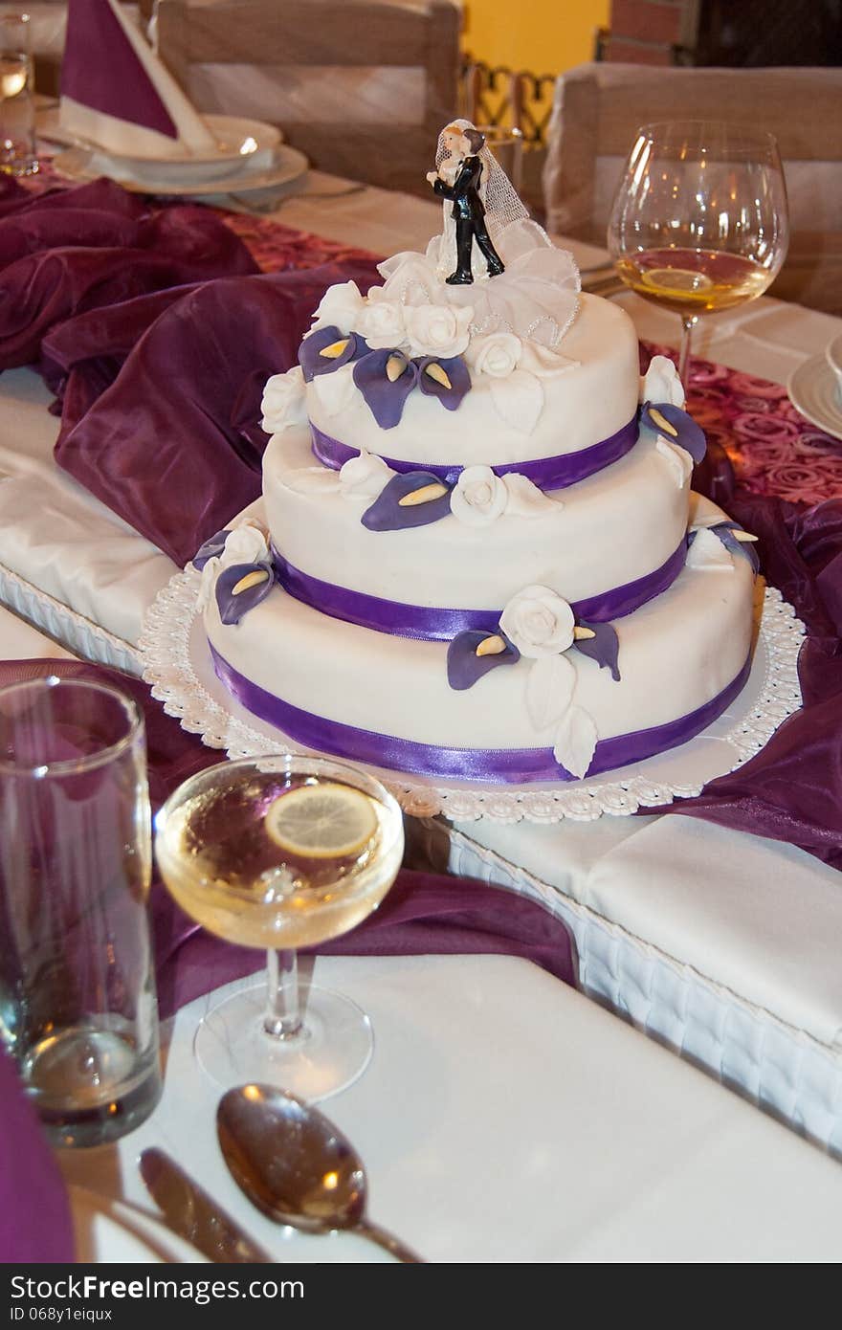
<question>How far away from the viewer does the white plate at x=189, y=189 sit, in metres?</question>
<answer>From the lens, the white plate at x=189, y=189 is about 2.195 metres away.</answer>
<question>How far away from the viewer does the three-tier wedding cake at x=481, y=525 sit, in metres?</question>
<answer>From the lens, the three-tier wedding cake at x=481, y=525 is about 1.179 metres away.</answer>
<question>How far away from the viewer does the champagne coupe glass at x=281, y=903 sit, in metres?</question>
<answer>From the lens, the champagne coupe glass at x=281, y=903 is about 0.974 metres away.</answer>
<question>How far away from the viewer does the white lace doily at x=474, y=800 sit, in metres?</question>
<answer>From the lens, the white lace doily at x=474, y=800 is about 1.200 metres away.</answer>
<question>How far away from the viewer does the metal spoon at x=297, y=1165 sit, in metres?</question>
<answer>From the lens, the metal spoon at x=297, y=1165 is about 0.995 metres away.</answer>
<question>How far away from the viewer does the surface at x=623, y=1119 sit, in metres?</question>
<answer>From the lens, the surface at x=623, y=1119 is about 1.035 metres away.</answer>
